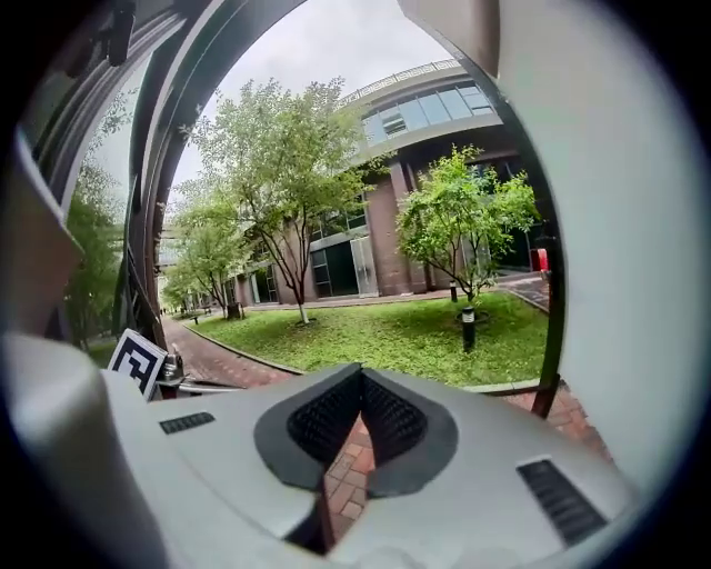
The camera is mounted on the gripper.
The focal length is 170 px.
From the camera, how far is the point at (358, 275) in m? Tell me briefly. Depth: 7.3 metres.
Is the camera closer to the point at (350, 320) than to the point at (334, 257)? Yes
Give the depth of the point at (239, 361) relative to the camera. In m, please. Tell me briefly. The camera is 2.4 metres from the point at (239, 361).
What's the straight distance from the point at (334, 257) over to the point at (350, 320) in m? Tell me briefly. ~4.4 metres
